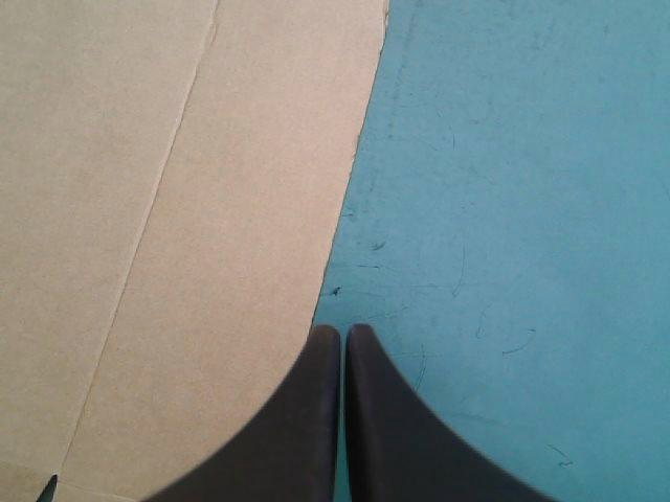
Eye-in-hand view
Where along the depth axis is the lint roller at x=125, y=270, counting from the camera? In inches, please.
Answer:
Not found
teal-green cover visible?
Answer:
Yes
